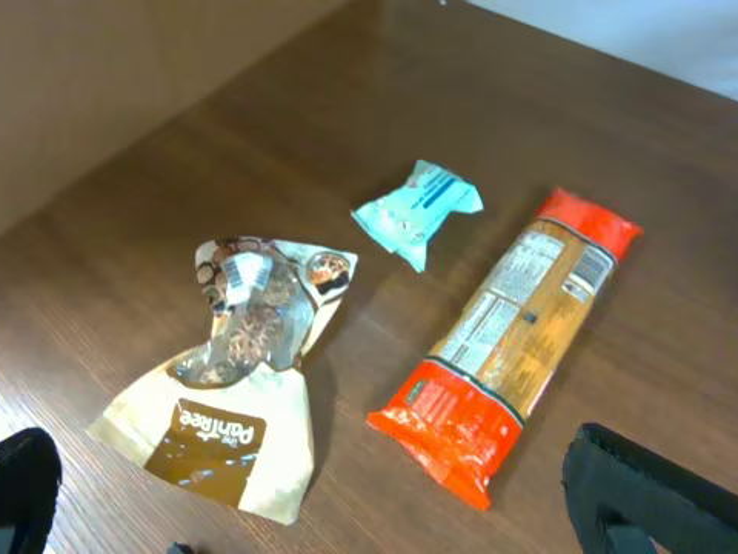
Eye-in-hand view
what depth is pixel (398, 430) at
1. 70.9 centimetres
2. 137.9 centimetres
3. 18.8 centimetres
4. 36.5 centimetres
4
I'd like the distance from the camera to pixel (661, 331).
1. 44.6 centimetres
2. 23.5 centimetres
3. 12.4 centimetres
1
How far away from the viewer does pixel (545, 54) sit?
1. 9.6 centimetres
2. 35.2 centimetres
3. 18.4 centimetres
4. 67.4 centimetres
4
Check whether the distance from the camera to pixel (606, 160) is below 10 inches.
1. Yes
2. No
2
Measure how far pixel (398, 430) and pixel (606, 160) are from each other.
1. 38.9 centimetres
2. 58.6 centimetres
1
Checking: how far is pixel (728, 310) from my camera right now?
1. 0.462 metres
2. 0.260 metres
1
